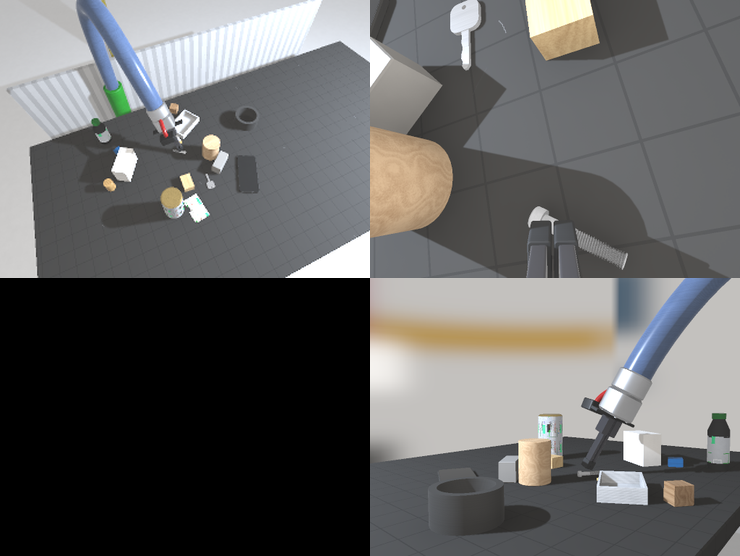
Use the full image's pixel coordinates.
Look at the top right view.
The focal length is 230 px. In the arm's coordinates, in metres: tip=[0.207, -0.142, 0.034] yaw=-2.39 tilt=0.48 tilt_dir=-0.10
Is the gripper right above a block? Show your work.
Block: pixel (560, 26)
Spot straight below the gripper: (559, 234)
Error right in the image: about 0.008 m
Error up in the image: about 0.109 m
Image right, in the arm's axes = (cos(yaw), sin(yaw)) = (cos(-2.39), sin(-2.39)) = (-0.731, -0.683)
Image up, in the arm's axes = (-sin(yaw), cos(yaw)) = (0.683, -0.731)
Move = error right * image right + error up * image up = 0.008 * (-0.731, -0.683) + 0.109 * (0.683, -0.731) = (0.069, -0.085) m
New position = tip + move = (0.207, -0.142) + (0.069, -0.085) = (0.276, -0.227) m
Distance to move = sqrt(0.069^2 + (-0.085)^2) = 0.109 m
Lined up (within 0.02 m)? 0.109 >= 0.02, so no
